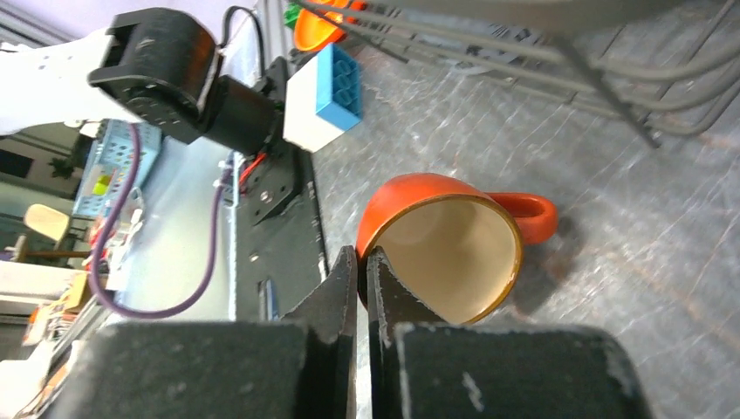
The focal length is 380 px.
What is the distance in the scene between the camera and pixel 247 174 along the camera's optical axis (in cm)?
37.7

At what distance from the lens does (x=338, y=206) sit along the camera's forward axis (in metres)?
0.28

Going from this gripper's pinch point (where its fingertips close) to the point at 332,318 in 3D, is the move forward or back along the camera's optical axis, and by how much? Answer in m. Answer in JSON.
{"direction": "back", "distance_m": 0.070}

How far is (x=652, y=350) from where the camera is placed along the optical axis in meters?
0.13

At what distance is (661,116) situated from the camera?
0.15 m

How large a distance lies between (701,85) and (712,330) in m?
0.09

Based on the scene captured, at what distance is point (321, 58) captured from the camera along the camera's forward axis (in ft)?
0.98

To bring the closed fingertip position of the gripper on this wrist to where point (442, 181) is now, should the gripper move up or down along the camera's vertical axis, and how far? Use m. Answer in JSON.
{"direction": "up", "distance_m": 0.028}

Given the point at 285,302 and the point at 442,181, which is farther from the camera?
the point at 285,302

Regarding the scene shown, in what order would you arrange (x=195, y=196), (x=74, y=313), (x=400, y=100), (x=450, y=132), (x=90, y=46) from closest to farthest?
(x=450, y=132) < (x=400, y=100) < (x=90, y=46) < (x=195, y=196) < (x=74, y=313)

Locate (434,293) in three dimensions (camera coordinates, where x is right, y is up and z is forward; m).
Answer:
(0.028, -0.035, 0.160)

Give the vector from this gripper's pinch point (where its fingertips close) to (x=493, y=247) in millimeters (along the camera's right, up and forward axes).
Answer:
(51, 2, 0)

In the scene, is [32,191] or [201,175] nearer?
[201,175]

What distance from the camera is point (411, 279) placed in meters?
0.16

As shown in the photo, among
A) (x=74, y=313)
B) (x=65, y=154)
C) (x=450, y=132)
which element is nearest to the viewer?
(x=450, y=132)

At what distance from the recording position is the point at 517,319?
0.17m

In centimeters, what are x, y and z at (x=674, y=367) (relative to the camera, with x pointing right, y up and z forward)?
(10.2, -5.2, 12.4)

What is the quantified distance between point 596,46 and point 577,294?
0.383 feet

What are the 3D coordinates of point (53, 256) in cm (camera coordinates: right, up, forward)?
(-331.3, -47.8, 393.6)

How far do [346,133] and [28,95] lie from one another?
0.28m

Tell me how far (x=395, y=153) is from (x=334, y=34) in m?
0.14

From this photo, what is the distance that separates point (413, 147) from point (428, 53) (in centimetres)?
7.2

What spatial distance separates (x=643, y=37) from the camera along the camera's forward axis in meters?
0.16

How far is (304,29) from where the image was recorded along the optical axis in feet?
1.17

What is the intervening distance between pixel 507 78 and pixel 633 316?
13.3 cm

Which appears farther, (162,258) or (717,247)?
(162,258)

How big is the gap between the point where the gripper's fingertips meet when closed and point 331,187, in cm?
15.0
